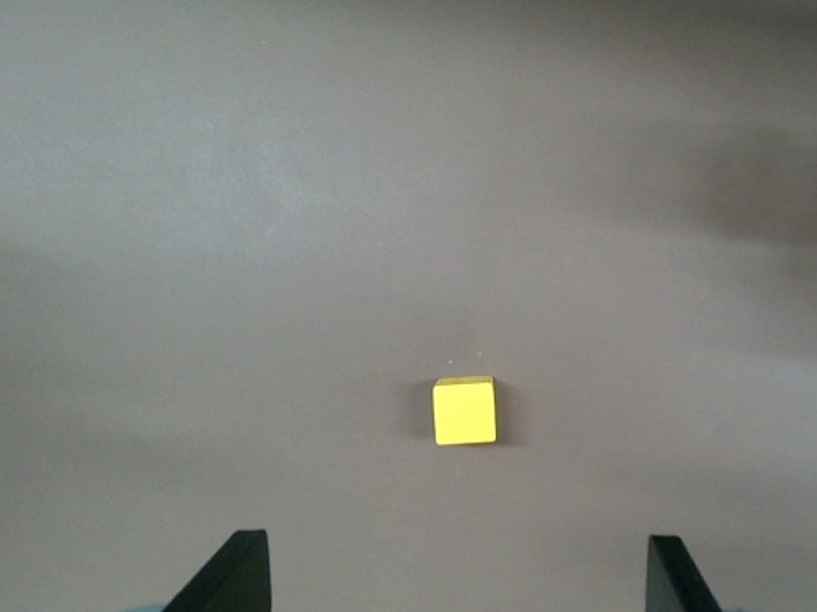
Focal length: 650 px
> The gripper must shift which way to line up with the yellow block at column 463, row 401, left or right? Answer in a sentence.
With respect to the fingers, the yellow block at column 463, row 401 is located on the left.
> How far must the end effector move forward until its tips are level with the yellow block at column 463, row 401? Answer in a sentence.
The fingertips would draw even with the yellow block at column 463, row 401 after a forward move of 0.359m.
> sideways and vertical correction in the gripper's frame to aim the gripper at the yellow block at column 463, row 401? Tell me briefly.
The gripper should go 0.021m to the left and 0.051m down.
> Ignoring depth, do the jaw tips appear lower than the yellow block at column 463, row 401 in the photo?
Yes.
